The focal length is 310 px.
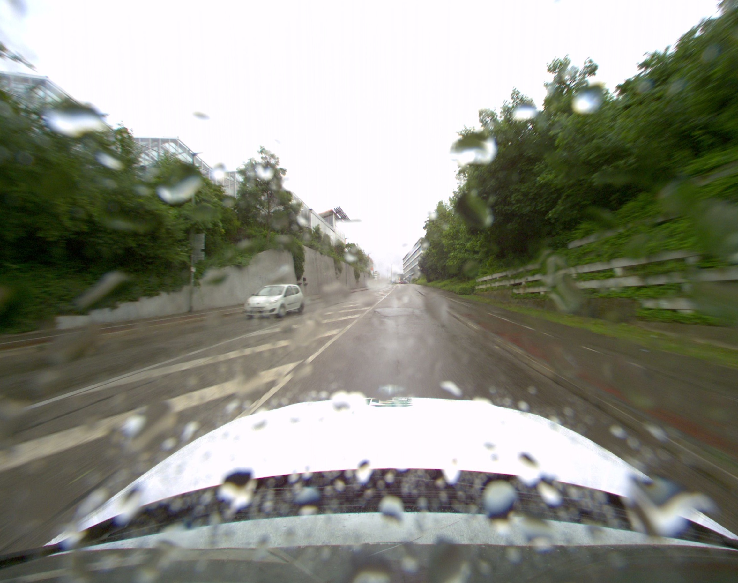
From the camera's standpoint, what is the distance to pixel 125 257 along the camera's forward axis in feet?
43.7

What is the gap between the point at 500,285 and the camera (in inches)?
775

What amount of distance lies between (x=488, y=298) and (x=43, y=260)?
69.7ft

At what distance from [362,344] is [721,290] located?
746 cm

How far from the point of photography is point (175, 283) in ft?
51.0

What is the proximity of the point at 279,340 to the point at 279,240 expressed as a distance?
22.1 metres

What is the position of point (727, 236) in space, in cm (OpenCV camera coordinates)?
(713, -107, 579)

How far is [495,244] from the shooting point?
22213mm

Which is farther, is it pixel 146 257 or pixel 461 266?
pixel 461 266

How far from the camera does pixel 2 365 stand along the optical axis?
6.42 metres

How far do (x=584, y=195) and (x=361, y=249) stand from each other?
6561 centimetres

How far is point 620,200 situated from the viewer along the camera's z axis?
1034cm

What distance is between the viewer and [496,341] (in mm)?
7330

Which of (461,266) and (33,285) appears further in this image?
(461,266)

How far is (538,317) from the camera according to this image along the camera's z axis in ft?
34.2

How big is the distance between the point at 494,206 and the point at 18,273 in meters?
18.3

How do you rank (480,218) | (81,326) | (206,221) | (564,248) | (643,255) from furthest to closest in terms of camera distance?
1. (480,218)
2. (206,221)
3. (564,248)
4. (81,326)
5. (643,255)

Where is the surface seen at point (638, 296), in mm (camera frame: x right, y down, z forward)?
(7129, 121, 7867)

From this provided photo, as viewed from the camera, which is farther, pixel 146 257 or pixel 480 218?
pixel 480 218

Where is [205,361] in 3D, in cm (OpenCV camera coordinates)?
(-314, 131, 617)

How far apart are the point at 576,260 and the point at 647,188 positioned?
9.74ft

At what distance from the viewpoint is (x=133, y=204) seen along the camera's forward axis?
1210cm

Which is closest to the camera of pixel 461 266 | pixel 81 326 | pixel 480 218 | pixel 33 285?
pixel 33 285
